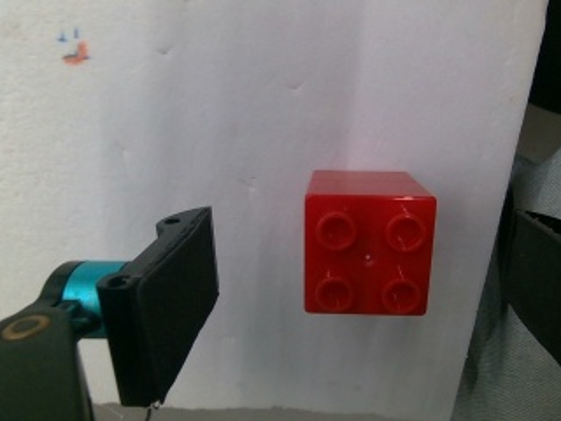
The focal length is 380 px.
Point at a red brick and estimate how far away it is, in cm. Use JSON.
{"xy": [370, 242], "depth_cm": 9.8}
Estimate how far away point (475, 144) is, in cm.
12.8
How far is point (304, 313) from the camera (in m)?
0.144
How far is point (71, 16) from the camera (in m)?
0.121
